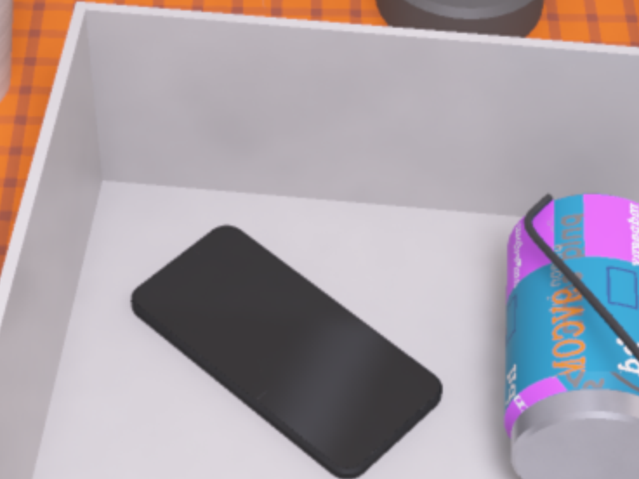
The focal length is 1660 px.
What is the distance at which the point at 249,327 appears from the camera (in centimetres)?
77.9

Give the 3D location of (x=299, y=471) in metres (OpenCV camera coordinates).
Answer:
(-0.009, 0.103, 0.738)

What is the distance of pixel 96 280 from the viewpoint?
2.639ft

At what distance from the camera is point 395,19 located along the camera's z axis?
0.918 meters

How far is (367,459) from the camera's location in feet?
2.409

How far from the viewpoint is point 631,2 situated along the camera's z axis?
0.951m

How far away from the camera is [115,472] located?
0.735 m

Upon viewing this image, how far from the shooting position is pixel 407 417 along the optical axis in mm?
749

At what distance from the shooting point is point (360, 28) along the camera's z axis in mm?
754

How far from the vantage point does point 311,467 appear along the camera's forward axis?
740 millimetres
